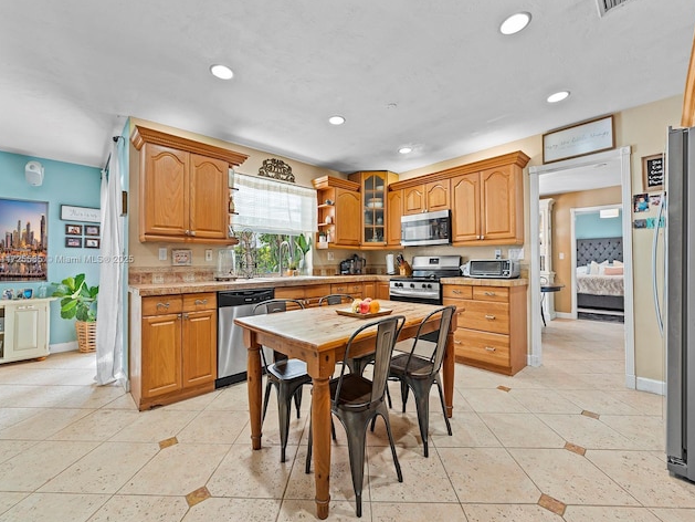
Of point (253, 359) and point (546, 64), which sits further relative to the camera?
point (546, 64)

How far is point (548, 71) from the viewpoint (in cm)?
238

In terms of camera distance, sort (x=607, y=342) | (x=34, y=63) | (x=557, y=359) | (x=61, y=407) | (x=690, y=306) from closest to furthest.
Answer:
1. (x=690, y=306)
2. (x=34, y=63)
3. (x=61, y=407)
4. (x=557, y=359)
5. (x=607, y=342)

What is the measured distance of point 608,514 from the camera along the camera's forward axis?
58.4 inches

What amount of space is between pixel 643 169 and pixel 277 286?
361 centimetres

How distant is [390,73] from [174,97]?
1.80 m

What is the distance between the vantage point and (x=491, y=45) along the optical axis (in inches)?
82.6

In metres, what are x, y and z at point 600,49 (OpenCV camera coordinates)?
(1.70, -1.42, 2.14)

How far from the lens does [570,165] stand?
10.9 ft

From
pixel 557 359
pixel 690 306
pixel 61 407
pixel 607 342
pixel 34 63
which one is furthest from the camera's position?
pixel 607 342

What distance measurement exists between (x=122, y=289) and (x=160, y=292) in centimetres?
80

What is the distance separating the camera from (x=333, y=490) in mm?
1636

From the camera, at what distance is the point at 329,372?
4.75 ft

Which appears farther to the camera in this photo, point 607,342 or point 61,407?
point 607,342

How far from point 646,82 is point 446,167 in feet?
6.93

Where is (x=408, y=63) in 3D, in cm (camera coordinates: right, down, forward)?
(43, -142, 228)

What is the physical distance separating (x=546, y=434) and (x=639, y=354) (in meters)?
1.57

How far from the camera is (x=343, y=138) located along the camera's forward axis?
363cm

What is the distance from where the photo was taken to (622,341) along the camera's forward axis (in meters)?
4.61

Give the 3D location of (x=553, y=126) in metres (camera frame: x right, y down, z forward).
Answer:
(2.17, -1.42, 3.36)

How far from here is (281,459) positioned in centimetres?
188

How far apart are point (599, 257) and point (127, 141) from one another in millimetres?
9548

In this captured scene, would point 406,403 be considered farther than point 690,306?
Yes
